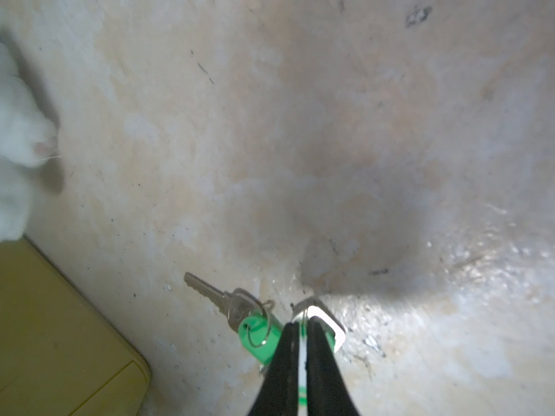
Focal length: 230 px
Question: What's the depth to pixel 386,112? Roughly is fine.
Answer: 3 inches.

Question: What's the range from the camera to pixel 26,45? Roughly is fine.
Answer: 6 inches.

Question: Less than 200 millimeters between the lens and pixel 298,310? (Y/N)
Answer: Y.

